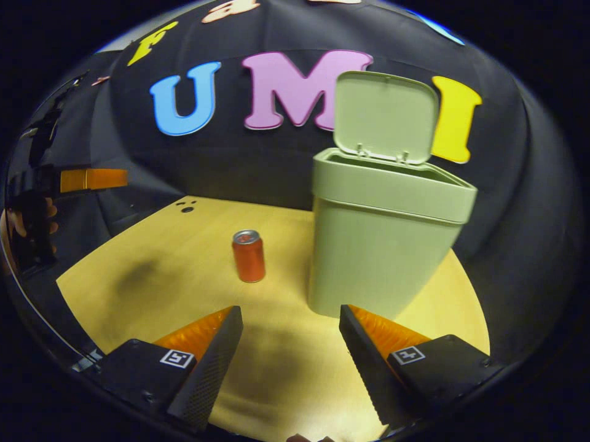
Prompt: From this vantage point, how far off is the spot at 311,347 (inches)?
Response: ~10.0 in.

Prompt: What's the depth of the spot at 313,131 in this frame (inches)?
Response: ~19.1 in.

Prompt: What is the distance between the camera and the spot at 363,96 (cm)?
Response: ~27.2 cm.

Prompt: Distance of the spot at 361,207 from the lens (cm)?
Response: ~19.6 cm.

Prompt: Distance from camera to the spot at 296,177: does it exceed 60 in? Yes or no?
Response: No.

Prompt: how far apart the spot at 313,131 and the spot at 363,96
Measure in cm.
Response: ~22.6 cm.

